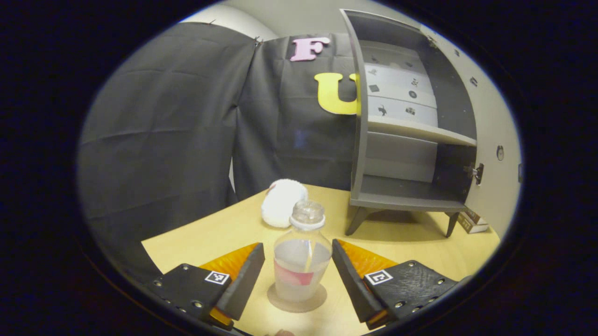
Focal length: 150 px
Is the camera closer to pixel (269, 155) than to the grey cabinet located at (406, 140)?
no

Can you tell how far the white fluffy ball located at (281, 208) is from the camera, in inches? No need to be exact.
about 17 inches

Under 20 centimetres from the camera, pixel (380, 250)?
no

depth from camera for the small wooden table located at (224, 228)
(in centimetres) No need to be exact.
about 39 centimetres

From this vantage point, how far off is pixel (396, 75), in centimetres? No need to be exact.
about 45 centimetres

